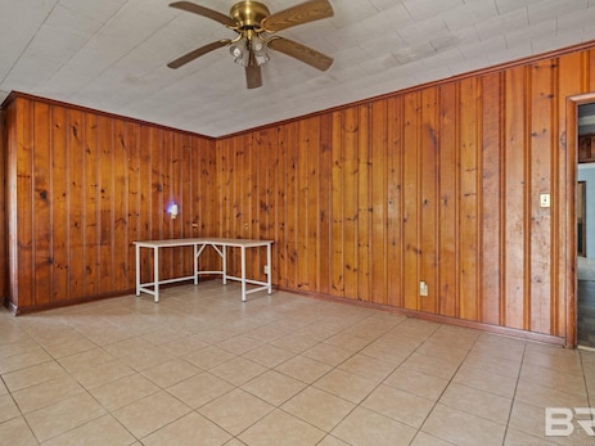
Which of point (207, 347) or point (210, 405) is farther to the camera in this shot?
point (207, 347)

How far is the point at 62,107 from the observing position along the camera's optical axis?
3852 mm

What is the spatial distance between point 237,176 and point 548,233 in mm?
4154

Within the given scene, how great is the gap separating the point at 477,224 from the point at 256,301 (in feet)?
8.94

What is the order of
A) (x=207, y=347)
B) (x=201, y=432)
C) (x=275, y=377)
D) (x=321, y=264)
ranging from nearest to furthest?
(x=201, y=432) < (x=275, y=377) < (x=207, y=347) < (x=321, y=264)

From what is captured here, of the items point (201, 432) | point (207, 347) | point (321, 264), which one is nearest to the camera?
point (201, 432)

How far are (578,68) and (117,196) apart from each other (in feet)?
17.2

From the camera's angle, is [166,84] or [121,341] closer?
[121,341]

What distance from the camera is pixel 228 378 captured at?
2298 mm

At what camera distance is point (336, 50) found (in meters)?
2.87

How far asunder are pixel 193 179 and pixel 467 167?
13.3 ft

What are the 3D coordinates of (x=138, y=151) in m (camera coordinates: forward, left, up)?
(4.71, 2.42, 1.09)

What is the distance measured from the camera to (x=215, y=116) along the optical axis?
4.61 m

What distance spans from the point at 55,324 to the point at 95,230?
1398 millimetres

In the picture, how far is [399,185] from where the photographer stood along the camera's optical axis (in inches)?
156

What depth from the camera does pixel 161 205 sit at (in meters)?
5.06

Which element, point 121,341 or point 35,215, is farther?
point 35,215

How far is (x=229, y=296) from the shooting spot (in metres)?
4.67

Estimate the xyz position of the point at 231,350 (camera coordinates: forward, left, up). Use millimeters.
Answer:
(2785, 577, -1085)

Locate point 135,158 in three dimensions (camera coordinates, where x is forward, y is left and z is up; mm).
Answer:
(4681, 2446, 967)

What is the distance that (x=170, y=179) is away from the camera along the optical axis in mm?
5176

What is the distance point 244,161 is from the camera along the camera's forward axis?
18.0 feet

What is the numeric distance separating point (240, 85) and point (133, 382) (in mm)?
2997
